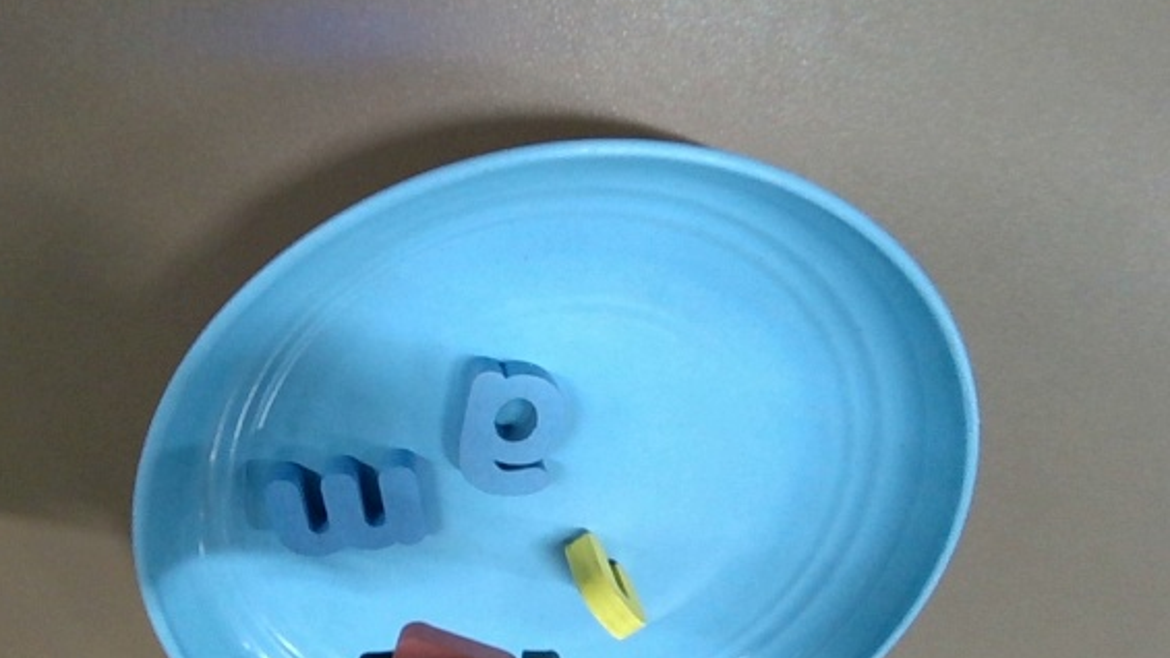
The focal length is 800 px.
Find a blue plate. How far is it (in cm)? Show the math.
Pixel: (758, 365)
Opposite edges: (156, 418), (971, 484)
Apparent size = √((971 - 156)² + (484 - 418)²) = 818 px
Real size ≈ 18.5 cm
Depth = focal length · real size / apparent size = 800 · 18.5 / 818 = 18.1 cm
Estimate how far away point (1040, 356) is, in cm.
20.7
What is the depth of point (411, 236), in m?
0.159
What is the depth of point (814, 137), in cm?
17.0
